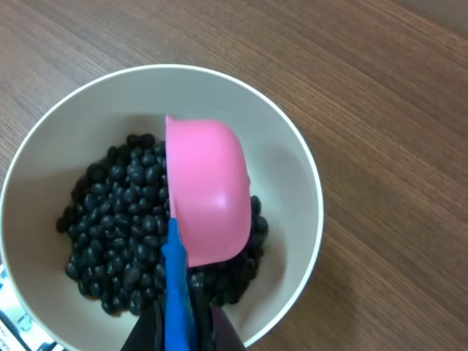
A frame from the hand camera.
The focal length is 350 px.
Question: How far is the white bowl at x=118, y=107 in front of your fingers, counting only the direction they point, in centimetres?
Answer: Close to 16.1cm.

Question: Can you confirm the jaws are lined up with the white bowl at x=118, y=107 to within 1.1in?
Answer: Nope.

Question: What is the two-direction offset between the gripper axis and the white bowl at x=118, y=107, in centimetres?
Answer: Shift 4.5cm left and 2.8cm up.

